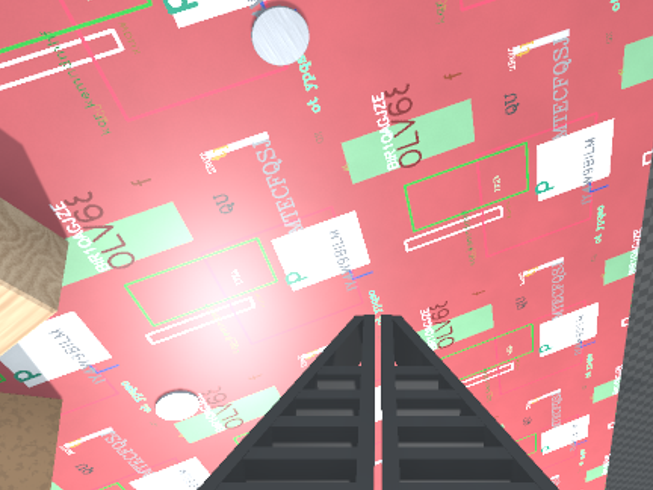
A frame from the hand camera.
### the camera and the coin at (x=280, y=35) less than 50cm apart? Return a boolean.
True

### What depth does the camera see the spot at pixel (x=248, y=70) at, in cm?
About 25.4cm

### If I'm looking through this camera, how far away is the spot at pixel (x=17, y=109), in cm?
About 24.4cm

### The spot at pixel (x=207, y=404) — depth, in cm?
About 37.6cm

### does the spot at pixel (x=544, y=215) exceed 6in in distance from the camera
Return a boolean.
True

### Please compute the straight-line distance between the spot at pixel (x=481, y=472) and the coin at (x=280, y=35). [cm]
About 21.8cm

